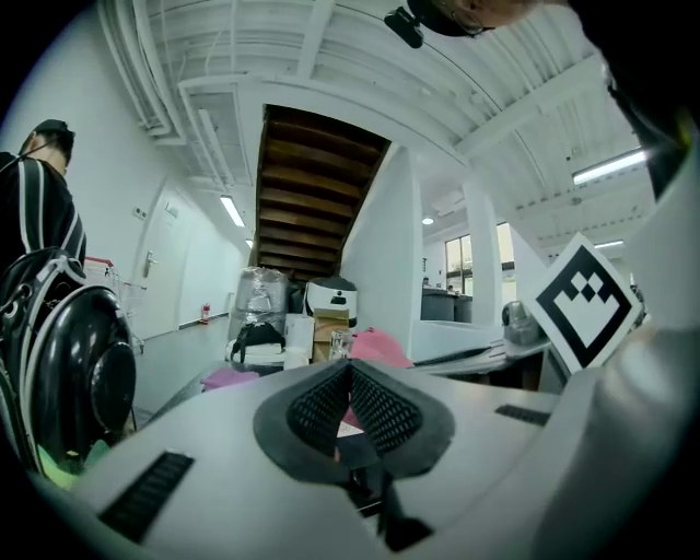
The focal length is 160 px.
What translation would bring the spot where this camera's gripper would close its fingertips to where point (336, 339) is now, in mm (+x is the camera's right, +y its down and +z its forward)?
(-60, 194, 538)

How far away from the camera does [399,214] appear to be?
139.7 centimetres

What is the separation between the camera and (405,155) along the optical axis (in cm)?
137.0

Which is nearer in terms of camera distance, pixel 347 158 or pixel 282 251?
pixel 347 158

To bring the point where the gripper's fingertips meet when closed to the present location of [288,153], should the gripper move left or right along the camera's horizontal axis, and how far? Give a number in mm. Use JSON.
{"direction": "left", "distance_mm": 613}

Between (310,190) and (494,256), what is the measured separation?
2110 millimetres

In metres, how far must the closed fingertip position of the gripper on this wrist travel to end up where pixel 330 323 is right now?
1.31

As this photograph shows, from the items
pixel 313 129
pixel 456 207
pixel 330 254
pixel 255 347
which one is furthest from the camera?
pixel 456 207

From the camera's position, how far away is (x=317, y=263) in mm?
2724

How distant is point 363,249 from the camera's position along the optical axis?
2.05 metres

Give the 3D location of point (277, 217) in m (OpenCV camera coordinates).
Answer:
(-0.906, -0.786, 1.918)

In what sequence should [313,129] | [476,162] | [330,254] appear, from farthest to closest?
[330,254] → [476,162] → [313,129]

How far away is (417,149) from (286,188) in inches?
58.55

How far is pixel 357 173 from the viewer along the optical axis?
1.62 metres

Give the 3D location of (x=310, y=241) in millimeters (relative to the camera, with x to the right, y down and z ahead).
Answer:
(-552, -540, 2273)

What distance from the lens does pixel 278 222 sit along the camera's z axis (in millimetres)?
1982

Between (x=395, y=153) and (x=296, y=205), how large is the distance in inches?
50.28

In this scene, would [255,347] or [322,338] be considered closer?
[255,347]

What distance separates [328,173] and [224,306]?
4.36 meters

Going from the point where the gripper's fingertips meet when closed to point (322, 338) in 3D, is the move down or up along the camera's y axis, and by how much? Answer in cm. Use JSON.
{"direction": "down", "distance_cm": 44.5}

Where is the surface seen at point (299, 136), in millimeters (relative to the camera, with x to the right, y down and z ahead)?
(-491, -1412, 1288)

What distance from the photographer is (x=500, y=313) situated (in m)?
1.24

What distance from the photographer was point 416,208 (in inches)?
48.69

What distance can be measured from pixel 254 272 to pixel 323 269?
1.36 m

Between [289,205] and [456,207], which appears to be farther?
[456,207]

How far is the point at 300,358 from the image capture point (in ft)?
1.84

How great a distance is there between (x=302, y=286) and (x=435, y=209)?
20.518 ft
